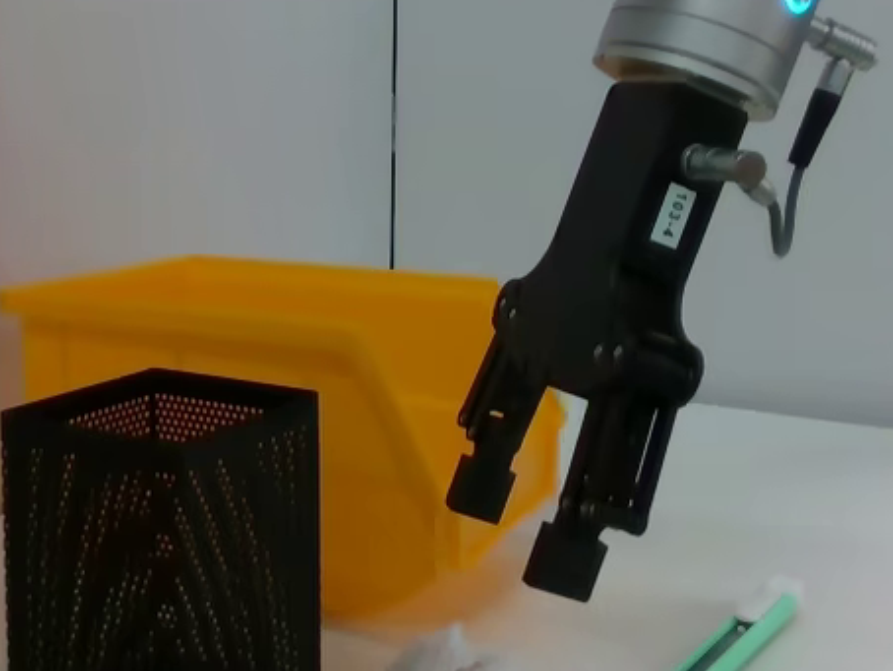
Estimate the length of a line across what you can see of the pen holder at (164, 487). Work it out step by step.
Real span ≈ 9.5 cm
Opposite edges: (6, 532), (317, 532)
Apparent span = 317 − 6 = 311 px
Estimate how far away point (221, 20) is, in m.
0.732
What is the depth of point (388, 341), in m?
0.578
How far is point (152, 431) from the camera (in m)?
0.420
